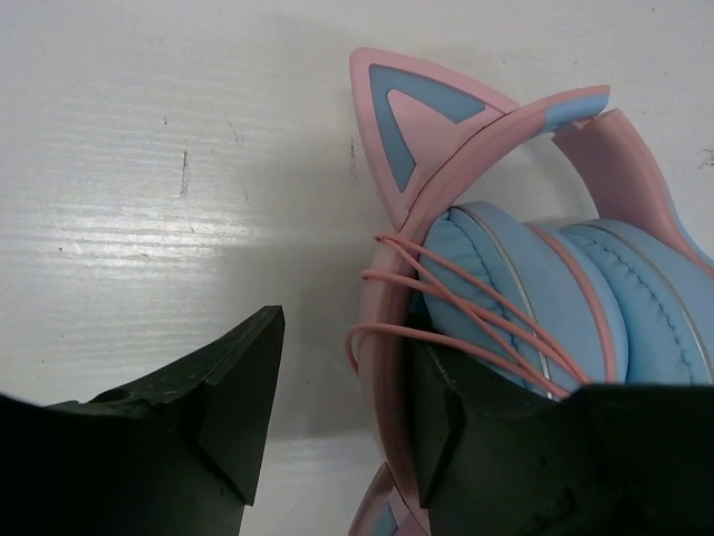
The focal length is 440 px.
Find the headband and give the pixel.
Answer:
(507, 122)

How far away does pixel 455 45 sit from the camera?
17.6 cm

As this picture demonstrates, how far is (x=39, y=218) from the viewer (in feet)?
0.521

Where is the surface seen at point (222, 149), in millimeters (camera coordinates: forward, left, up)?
(166, 51, 47)

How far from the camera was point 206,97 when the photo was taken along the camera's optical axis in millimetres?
164

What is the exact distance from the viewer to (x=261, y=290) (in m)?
0.174

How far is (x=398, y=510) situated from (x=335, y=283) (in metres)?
0.086

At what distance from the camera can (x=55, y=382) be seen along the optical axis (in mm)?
165

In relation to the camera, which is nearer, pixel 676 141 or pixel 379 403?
pixel 379 403

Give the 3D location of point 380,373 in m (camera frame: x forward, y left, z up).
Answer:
(0.122, -0.007, -0.028)

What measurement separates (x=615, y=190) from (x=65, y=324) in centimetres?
20.6

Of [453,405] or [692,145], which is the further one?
[692,145]

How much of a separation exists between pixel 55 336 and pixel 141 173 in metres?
0.070

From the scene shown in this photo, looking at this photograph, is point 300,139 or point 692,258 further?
point 300,139

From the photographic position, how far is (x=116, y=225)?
163mm

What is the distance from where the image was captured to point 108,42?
6.16 inches

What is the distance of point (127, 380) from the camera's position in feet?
0.556

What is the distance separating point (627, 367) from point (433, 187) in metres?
0.071
